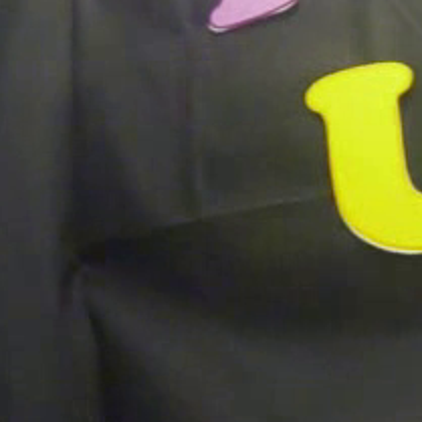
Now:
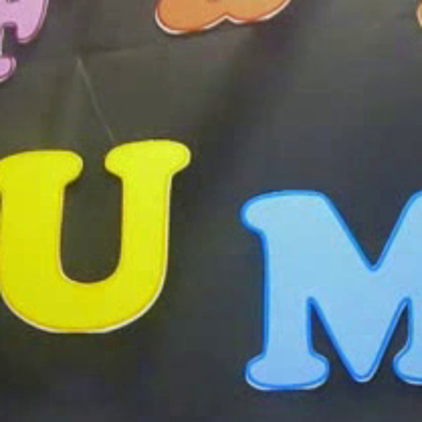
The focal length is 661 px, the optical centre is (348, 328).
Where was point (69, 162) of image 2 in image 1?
[397, 73]
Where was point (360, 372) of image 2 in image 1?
out of view
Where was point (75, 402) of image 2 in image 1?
out of view
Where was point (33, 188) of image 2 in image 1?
[361, 106]
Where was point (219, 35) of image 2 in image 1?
out of view
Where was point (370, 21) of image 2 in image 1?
out of view
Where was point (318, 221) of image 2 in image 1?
out of view
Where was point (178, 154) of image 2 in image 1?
out of view
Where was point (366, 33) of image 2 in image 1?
out of view
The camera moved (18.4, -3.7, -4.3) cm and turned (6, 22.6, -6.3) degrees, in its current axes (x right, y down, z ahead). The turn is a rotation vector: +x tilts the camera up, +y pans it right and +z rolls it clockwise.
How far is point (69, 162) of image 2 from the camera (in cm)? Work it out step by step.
In image 1: (397, 73)
Lens distortion: too large to triangulate
Estimated depth: about 91.0 cm
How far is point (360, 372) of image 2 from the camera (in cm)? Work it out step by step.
In image 1: out of view, so can't triangulate
Estimated depth: about 88.7 cm
